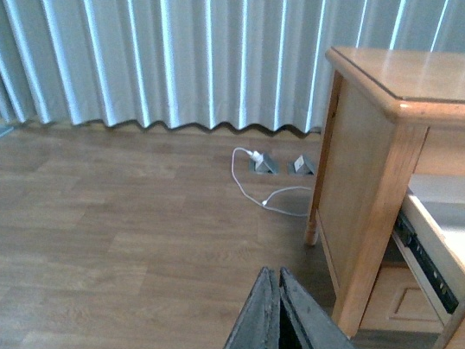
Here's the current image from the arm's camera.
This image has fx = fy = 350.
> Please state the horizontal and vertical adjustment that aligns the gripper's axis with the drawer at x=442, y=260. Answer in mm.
Shift 216 mm to the right and 163 mm down.
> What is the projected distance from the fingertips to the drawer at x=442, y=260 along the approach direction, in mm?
Approximately 218 mm.
